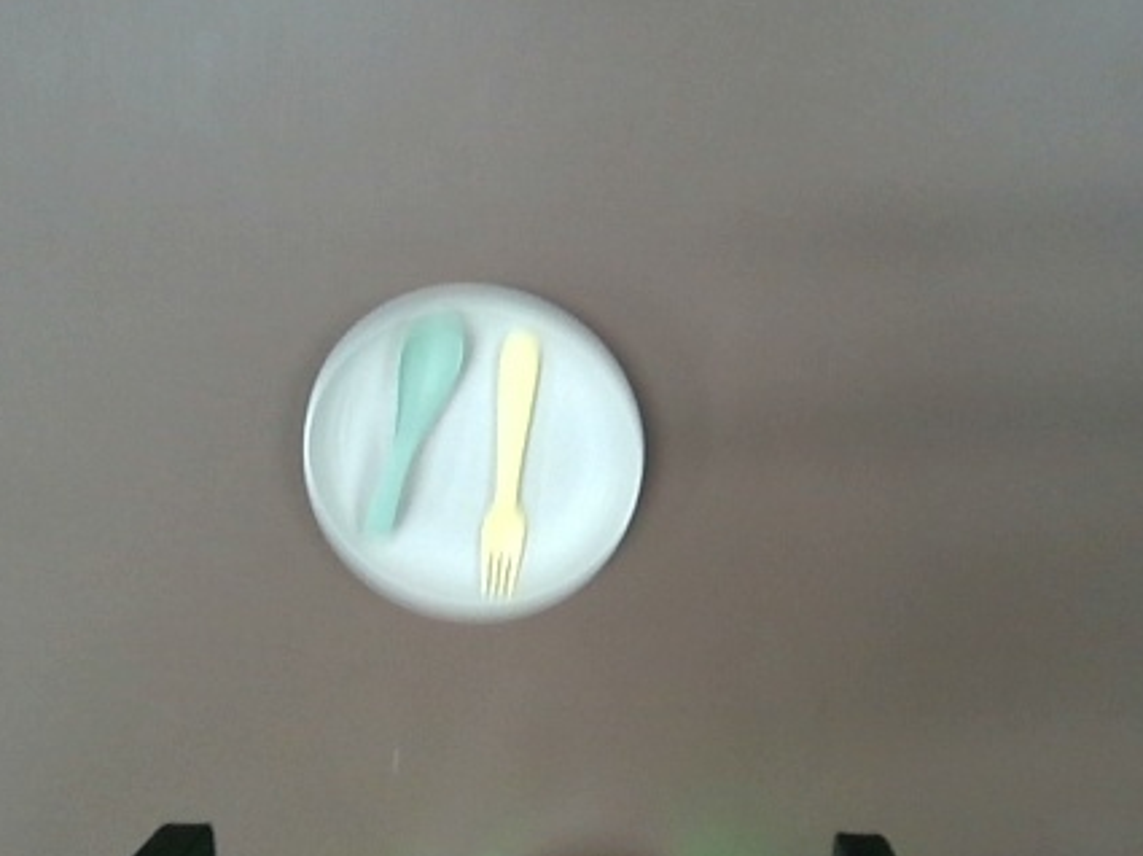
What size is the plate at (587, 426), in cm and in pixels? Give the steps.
True size ≈ 20.2 cm
Edges: (305, 453), (644, 453)
Size in the image = 644 - 305 = 339 px
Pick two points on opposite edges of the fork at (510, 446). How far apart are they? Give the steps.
True size ≈ 16.9 cm
Edges: (499, 598), (520, 333)
Size in the image = √((520 - 499)² + (598 - 333)²) = 266 px
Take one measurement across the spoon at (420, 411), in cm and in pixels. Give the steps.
True size ≈ 13.2 cm
Edges: (396, 521), (442, 313)
Size in the image = √((442 - 396)² + (521 - 313)²) = 213 px
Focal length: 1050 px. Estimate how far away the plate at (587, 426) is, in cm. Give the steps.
Depth = focal length · true size / size in the image = 1050 · 20.2 / 339 = 62.6 cm
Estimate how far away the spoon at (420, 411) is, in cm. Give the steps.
Depth = focal length · true size / size in the image = 1050 · 13.2 / 213 = 65.1 cm
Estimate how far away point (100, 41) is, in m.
0.550
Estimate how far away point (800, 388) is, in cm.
62.3
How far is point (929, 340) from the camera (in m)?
0.613
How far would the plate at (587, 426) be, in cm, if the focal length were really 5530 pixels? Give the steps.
Depth = focal length · true size / size in the image = 5530 · 20.2 / 339 = 329.5 cm
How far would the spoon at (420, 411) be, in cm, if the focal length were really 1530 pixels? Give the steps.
Depth = focal length · true size / size in the image = 1530 · 13.2 / 213 = 94.8 cm
